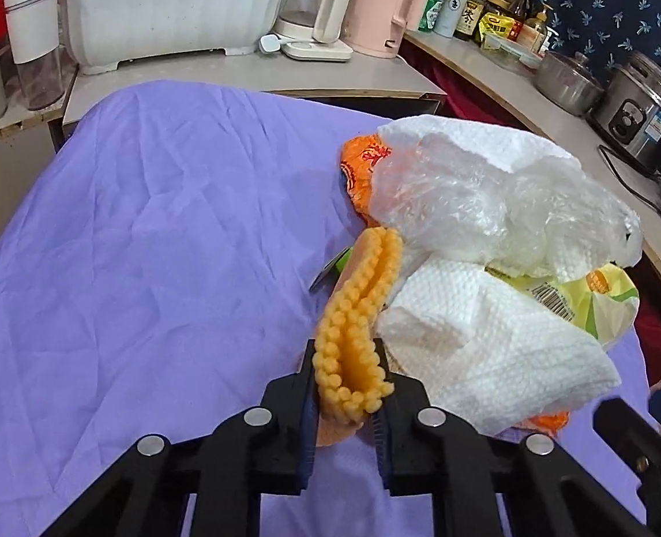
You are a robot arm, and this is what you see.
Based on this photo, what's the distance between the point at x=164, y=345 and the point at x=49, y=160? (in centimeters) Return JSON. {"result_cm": 42.8}
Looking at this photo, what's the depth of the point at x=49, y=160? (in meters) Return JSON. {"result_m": 0.391}
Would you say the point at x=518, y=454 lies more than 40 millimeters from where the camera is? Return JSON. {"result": true}
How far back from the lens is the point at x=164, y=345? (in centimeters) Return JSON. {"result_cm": 19.9}
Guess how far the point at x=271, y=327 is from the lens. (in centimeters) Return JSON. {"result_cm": 22.6}
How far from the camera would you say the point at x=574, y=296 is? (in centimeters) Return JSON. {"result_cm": 17.4}
